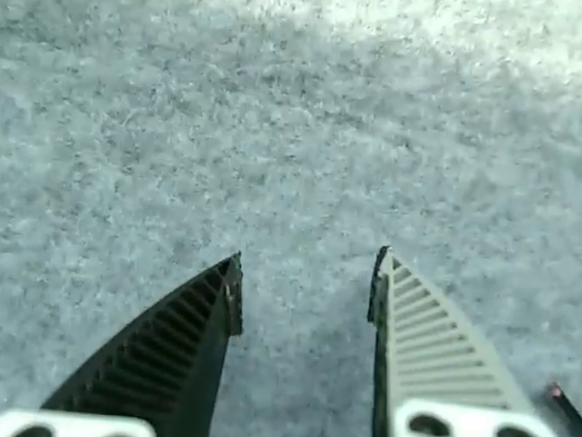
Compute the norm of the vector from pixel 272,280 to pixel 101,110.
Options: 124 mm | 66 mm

66 mm

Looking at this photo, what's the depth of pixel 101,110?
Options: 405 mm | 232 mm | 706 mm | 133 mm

133 mm

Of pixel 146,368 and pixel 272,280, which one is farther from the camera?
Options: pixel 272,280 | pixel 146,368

pixel 272,280

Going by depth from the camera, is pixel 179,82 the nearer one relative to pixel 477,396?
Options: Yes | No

No

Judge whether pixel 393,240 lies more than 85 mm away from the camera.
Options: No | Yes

Yes

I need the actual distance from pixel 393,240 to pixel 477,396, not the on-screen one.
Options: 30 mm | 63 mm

63 mm

